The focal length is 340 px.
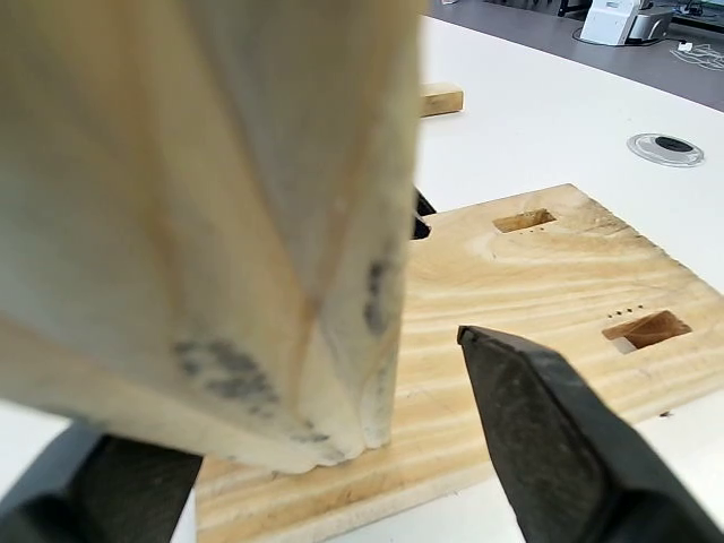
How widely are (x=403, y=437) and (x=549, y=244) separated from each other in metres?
0.14

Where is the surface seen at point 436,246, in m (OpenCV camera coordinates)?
(0.045, -0.031, 0.193)

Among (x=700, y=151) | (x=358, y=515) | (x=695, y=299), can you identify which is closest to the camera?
(x=358, y=515)

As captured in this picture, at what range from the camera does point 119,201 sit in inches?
1.86

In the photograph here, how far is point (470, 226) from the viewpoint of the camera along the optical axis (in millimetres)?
201

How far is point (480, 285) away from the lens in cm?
17.2

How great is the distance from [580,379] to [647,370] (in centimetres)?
10.6

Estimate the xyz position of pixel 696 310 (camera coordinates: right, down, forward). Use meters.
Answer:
(0.154, 0.004, 0.154)

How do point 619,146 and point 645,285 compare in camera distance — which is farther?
point 619,146

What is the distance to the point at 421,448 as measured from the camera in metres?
0.12

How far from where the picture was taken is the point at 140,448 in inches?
2.43

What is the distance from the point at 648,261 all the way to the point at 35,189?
0.23 m

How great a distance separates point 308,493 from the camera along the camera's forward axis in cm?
11.2

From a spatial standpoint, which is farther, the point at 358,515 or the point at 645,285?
the point at 645,285

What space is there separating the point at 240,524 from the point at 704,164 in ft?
1.34

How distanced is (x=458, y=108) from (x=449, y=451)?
1.187 ft

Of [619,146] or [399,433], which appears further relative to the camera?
[619,146]

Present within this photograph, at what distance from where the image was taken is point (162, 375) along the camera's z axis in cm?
5.9

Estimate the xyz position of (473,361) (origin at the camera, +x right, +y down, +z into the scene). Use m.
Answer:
(0.030, 0.015, 0.088)

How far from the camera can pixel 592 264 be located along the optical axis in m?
0.17

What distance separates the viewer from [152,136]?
0.05 meters

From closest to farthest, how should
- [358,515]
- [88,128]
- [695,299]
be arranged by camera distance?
[88,128], [358,515], [695,299]

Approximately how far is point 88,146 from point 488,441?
97mm
